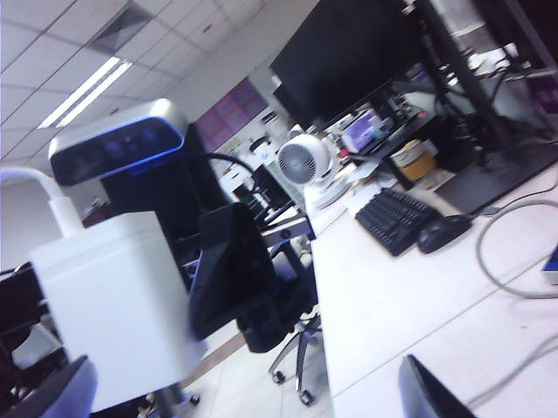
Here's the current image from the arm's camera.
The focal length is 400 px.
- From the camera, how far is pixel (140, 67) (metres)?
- 5.066 m.
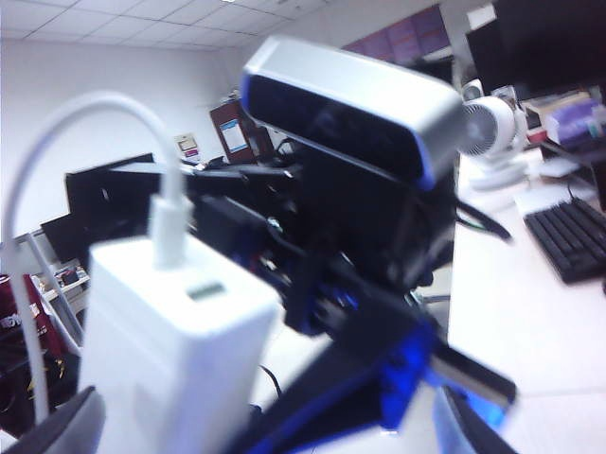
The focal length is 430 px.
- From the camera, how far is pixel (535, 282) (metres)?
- 0.838 m.
